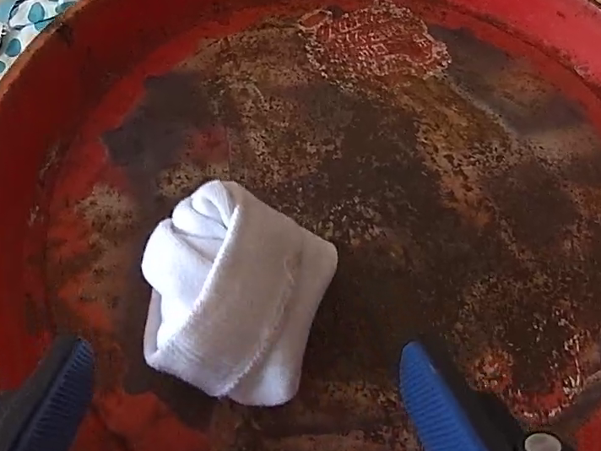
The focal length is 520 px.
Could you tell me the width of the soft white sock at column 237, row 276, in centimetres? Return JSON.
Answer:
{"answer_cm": 4.9}
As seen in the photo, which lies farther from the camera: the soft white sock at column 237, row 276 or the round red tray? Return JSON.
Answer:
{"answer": "round red tray"}
